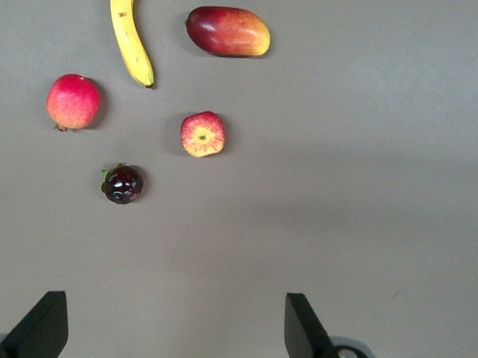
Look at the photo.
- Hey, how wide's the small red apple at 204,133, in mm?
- 64mm or so.
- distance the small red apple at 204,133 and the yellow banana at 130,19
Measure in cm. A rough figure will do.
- Just about 19cm.
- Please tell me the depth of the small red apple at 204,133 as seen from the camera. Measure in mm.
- It's about 525mm away.
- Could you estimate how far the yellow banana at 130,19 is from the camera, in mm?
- Depth: 528mm.
